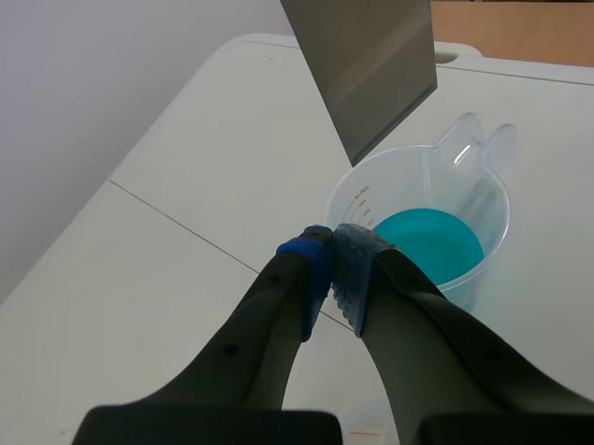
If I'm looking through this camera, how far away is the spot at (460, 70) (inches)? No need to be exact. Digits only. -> 13
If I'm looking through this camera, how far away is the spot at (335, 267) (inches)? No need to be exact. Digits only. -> 5
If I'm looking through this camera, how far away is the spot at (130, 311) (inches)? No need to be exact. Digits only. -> 14
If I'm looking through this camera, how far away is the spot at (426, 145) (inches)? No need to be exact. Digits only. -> 9
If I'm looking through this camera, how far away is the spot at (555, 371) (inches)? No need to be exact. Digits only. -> 8
